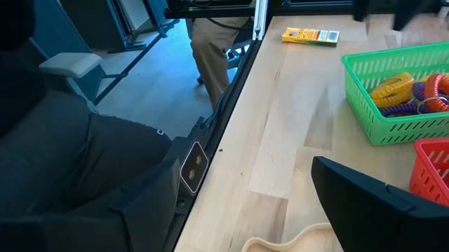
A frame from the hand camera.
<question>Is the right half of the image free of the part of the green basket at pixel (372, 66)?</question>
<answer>no</answer>
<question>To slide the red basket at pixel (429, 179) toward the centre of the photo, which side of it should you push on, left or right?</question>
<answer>right</answer>
